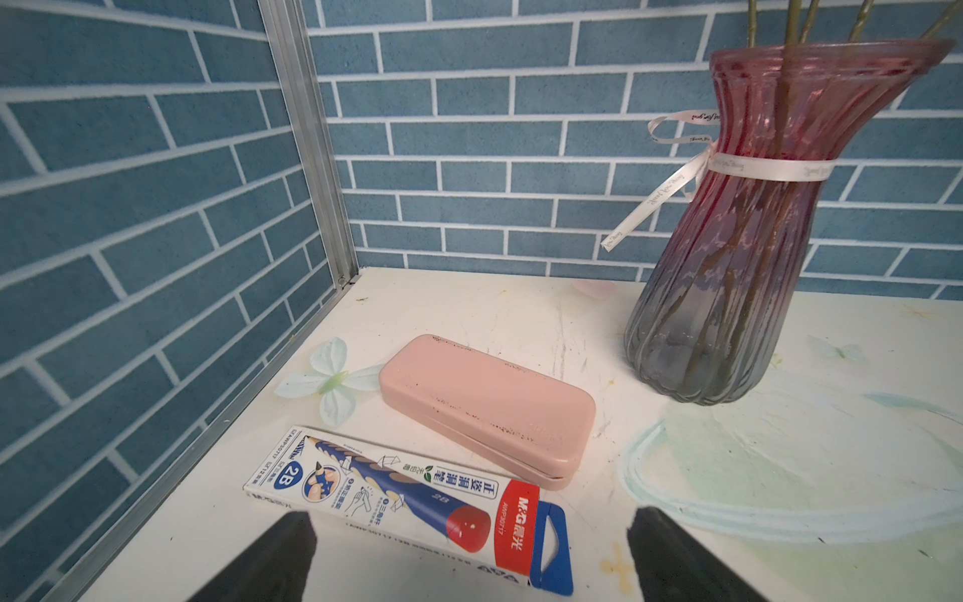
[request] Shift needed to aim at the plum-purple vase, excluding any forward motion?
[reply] 15.6 cm right and 10.5 cm up should do it.
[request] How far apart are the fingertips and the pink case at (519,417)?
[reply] 14.0 cm.
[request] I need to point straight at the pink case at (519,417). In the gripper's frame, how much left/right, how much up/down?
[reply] The alignment correction needed for the pink case at (519,417) in the tool frame is 3.3 cm right and 7.0 cm down.
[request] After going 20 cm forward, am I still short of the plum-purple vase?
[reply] no
